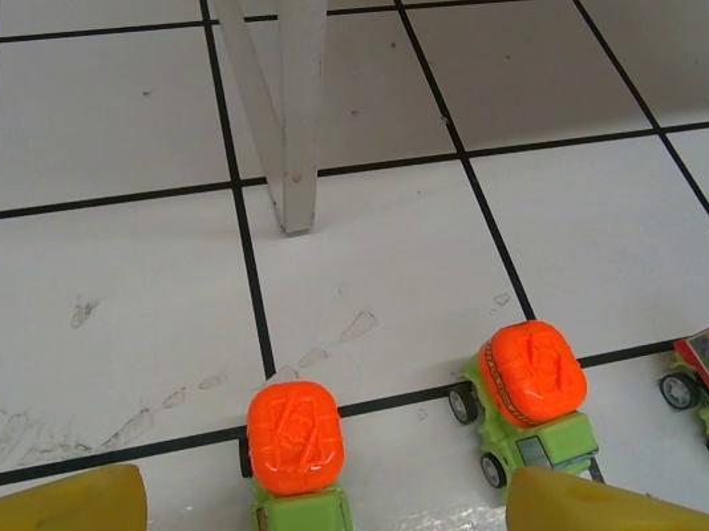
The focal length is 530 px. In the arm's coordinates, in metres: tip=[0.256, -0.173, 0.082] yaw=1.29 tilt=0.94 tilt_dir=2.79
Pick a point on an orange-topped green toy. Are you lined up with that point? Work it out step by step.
Orange-topped green toy: pixel (302, 522)
Where the gripper would land if it went straight down: (308, 515)
Offset right in the image ≈ -0.002 m
Offset up in the image ≈ -0.002 m
Image right, in the arm's axes = (cos(yaw), sin(yaw)) = (cos(1.29), sin(1.29)) = (0.277, 0.961)
Image up, in the arm's axes = (-sin(yaw), cos(yaw)) = (-0.961, 0.277)
Move = offset right × image right + offset up × image up = -0.002 × (0.277, 0.961) + (-0.002) × (-0.961, 0.277) = (0.001, -0.002) m
Target = tip + move = (0.256, -0.173) + (0.001, -0.002) = (0.257, -0.175) m
Length of the move = √(0.001² + (-0.002)²) = 0.002 m
Lined up (within 0.02 m)? 0.002 < 0.02, so yes
